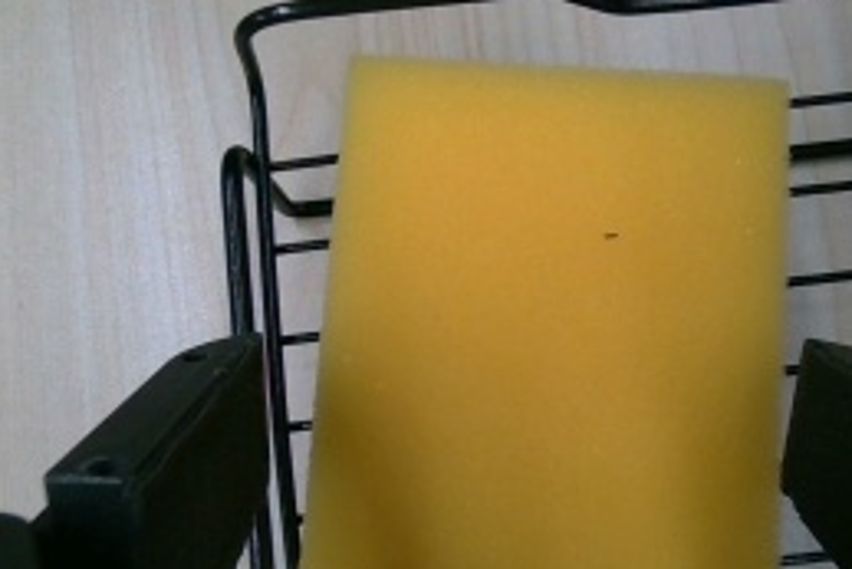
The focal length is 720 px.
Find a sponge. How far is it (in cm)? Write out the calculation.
Position in the image: (551, 389)
Edges: (318, 386), (778, 397)
Span in the image = √((778 − 318)² + (397 − 386)²) = 460 px
Real span ≈ 6.7 cm
Depth = focal length × real span / span in the image = 720 × 6.7 / 460 = 10.5 cm
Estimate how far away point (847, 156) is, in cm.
17.6
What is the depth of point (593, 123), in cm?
10.9
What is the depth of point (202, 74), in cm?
18.2
